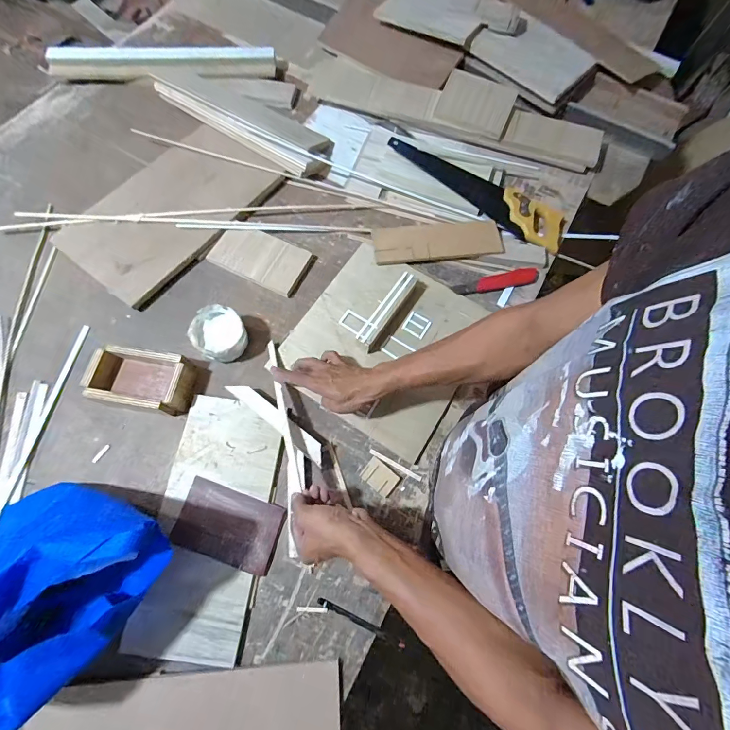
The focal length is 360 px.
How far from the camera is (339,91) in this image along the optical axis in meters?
0.910

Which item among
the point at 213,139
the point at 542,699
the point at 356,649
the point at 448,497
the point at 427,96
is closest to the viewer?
the point at 542,699

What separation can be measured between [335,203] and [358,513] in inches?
24.80

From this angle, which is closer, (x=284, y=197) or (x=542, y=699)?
(x=542, y=699)

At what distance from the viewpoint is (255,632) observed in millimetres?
526

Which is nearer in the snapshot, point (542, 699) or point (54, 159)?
point (542, 699)

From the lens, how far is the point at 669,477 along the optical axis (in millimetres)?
185

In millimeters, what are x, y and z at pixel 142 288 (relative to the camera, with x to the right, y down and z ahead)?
(-415, -143, 674)

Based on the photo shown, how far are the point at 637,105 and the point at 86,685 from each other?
1543 mm

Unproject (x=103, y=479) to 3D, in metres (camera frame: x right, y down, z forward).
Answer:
(-0.414, 0.182, 0.573)

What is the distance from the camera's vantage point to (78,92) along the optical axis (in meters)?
0.847

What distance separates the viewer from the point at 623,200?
0.827 m

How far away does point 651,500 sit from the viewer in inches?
7.49

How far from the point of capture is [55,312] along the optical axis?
65.9 centimetres

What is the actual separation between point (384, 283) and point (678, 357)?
562 mm

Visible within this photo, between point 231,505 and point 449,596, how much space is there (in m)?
0.353

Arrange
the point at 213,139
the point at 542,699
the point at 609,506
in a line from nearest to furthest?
the point at 609,506, the point at 542,699, the point at 213,139

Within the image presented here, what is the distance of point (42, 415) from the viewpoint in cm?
59.9

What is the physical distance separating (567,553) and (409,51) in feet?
3.726

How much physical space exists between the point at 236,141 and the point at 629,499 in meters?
0.901

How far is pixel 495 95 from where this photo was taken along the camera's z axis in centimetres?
85.5

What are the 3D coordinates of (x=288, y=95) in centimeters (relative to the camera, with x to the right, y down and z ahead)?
(-18.3, -64.1, 86.1)

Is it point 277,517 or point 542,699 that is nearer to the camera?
point 542,699
